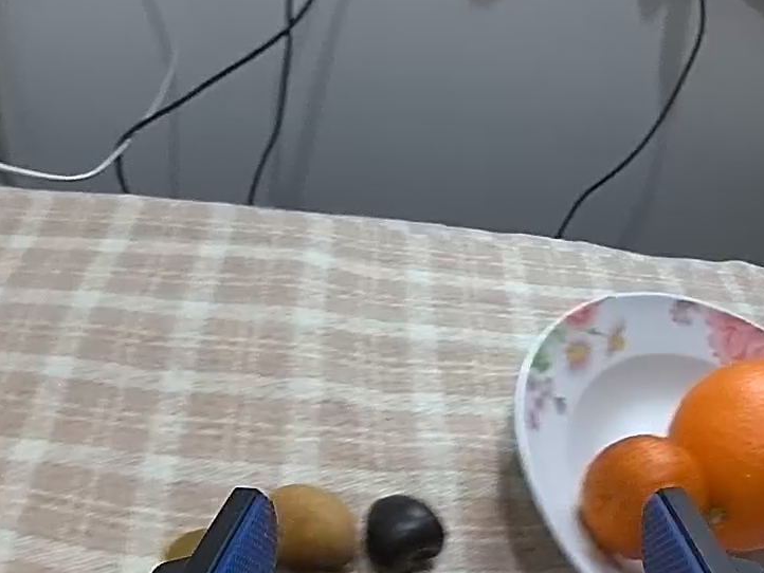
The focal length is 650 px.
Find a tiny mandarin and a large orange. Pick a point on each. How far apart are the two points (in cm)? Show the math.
Tiny mandarin: at (633, 467), depth ~ 18.1 cm
Large orange: at (757, 425), depth ~ 19.2 cm
Gap in the image plane ~ 4.6 cm
Depth gap = 19.2 - 18.1 = 1.1 cm
Total distance = sqrt(gap in the image plane**2 + depth gap**2) = sqrt(4.6**2 + 1.1**2) = 4.7 cm
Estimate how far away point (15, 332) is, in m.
0.22
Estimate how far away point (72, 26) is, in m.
0.36
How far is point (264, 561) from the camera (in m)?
0.11
